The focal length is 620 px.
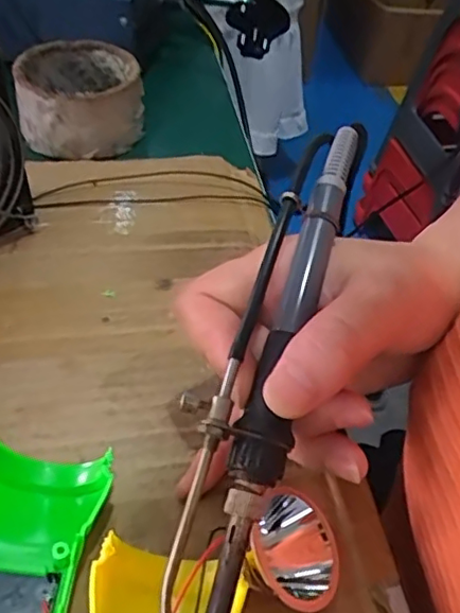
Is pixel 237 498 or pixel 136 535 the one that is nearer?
pixel 237 498

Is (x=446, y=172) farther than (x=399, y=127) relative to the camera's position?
No

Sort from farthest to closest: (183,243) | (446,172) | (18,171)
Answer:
(446,172)
(183,243)
(18,171)

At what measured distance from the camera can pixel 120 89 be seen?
0.42m

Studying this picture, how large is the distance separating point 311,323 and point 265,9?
16.74 inches

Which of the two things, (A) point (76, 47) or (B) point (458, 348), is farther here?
(A) point (76, 47)

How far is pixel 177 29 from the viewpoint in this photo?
599mm

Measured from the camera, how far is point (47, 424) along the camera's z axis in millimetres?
284

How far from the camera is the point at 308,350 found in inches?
8.16

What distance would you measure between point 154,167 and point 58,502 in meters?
0.25

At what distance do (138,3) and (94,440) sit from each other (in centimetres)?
34.0

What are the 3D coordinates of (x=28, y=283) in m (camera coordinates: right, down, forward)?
(-0.112, -0.013, 0.346)

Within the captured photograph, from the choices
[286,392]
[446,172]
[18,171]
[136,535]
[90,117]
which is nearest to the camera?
[286,392]

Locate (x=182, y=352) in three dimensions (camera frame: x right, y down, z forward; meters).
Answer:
(-0.024, 0.024, 0.317)

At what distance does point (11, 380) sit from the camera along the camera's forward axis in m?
0.30

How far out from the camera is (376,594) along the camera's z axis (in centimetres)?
23.9

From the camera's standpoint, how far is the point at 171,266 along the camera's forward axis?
0.36 meters

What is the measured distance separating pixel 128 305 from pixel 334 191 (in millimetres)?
143

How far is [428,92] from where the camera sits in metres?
1.23

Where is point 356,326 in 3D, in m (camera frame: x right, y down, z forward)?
(0.043, 0.007, 0.208)

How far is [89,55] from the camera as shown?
1.519 ft

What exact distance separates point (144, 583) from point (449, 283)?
0.543 feet

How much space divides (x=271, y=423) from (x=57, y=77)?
14.45 inches
